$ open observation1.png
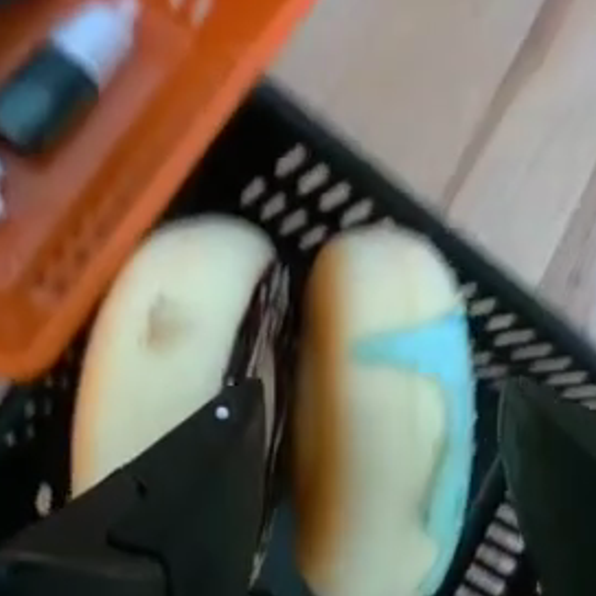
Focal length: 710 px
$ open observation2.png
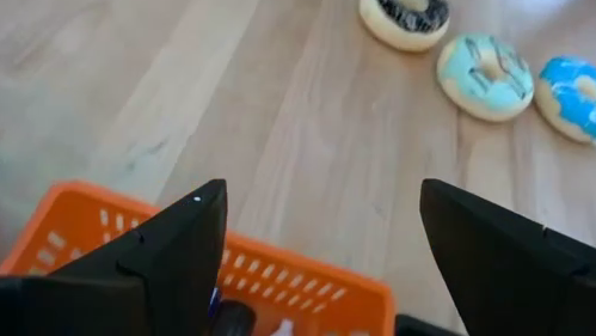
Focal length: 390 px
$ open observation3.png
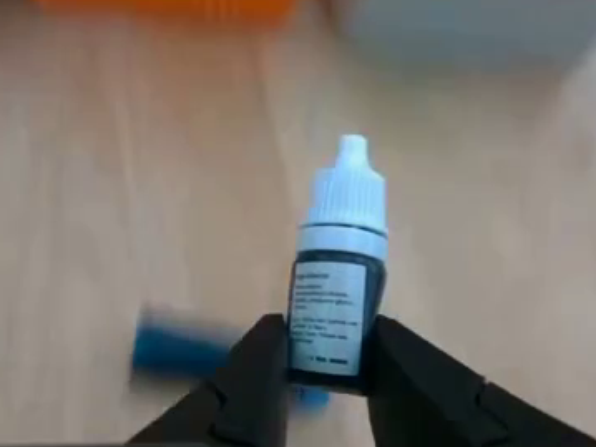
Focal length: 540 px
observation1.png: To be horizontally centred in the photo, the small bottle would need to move right.
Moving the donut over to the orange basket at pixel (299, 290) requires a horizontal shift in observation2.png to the left.
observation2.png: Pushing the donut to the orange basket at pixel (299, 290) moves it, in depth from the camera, closer
